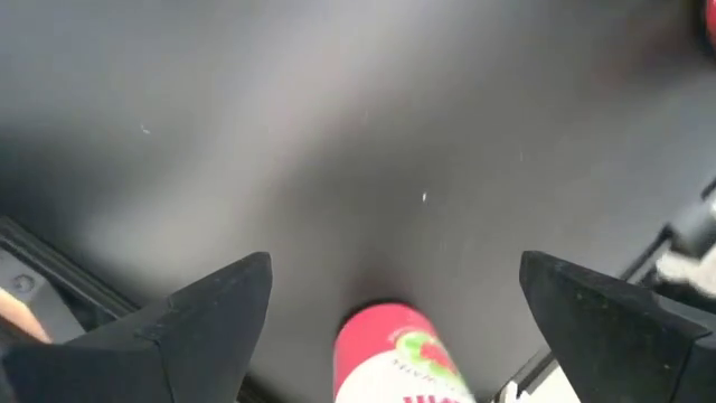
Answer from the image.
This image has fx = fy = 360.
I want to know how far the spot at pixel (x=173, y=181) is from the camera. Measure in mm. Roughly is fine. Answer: 208 mm
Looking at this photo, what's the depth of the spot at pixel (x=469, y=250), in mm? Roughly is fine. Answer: 228 mm
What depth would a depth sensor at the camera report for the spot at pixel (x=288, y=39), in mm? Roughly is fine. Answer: 198 mm
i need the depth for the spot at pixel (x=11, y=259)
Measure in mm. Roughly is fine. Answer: 187 mm
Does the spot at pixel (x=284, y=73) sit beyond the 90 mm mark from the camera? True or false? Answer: True
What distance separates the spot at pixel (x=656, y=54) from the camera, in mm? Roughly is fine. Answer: 213 mm
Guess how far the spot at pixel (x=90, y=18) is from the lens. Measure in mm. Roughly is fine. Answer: 190 mm
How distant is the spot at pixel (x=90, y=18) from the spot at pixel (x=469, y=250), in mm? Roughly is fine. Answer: 250 mm
